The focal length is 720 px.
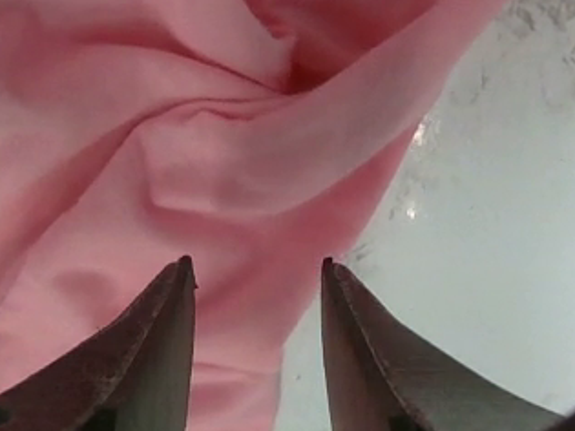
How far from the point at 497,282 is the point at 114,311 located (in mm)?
103

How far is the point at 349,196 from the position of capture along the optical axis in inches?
6.81

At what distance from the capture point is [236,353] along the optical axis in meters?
0.19

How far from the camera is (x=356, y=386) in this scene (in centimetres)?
9.6

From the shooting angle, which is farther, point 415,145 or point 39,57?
point 415,145

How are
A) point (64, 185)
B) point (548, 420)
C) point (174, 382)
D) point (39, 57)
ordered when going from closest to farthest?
1. point (548, 420)
2. point (174, 382)
3. point (39, 57)
4. point (64, 185)

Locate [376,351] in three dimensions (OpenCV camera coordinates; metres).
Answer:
(0.012, 0.018, 0.097)

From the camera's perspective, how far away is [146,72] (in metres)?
0.15

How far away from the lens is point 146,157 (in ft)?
0.53

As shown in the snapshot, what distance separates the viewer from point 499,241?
19.0cm

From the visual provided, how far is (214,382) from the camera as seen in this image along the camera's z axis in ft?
0.65

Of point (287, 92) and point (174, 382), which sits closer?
point (174, 382)

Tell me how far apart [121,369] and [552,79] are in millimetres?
122

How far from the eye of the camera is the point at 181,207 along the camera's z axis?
6.59 inches

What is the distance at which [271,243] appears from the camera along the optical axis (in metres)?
0.18

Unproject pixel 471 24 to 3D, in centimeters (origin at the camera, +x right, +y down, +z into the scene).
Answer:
(3.6, -3.7, 13.8)

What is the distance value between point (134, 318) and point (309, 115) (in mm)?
60

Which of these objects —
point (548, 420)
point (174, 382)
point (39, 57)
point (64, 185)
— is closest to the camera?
point (548, 420)

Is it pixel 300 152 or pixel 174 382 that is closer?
pixel 174 382

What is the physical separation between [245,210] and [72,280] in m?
0.05

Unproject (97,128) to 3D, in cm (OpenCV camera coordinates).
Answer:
(-4.2, -1.9, 15.6)

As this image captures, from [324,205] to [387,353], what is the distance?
80 millimetres

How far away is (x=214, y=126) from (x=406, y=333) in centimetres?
6.9
